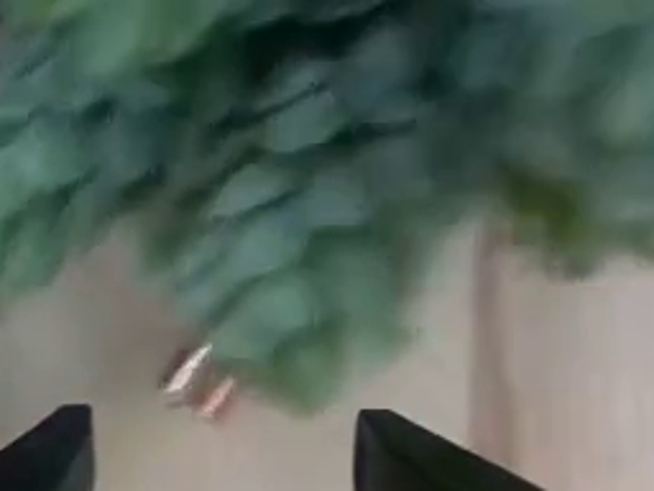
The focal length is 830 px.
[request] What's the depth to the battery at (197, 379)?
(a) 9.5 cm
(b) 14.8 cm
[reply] (b)
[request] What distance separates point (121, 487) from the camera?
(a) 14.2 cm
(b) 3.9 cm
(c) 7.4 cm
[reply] (a)
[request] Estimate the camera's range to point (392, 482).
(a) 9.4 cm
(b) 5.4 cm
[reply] (a)
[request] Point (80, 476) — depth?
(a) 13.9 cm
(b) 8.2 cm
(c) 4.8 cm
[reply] (b)
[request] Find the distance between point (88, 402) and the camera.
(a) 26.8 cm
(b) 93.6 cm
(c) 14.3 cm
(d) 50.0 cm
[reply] (c)
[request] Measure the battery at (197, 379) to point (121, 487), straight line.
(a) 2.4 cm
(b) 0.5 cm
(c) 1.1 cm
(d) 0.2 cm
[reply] (a)
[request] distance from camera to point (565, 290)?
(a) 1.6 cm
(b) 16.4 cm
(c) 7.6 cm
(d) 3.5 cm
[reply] (b)
